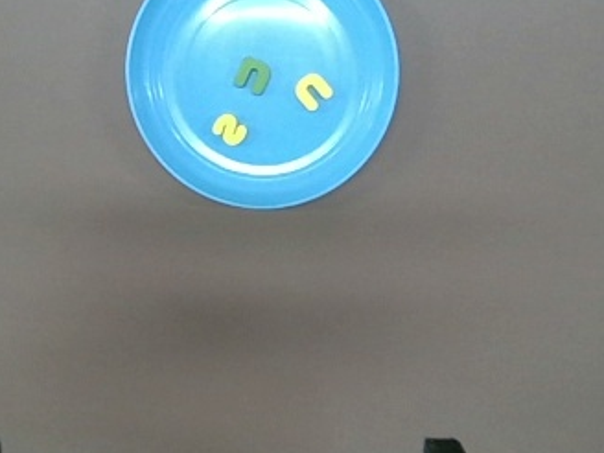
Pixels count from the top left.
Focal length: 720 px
depth to the point at (210, 290) ... 572 millimetres
viewer distance to the blue plate at (172, 131) ... 527 millimetres
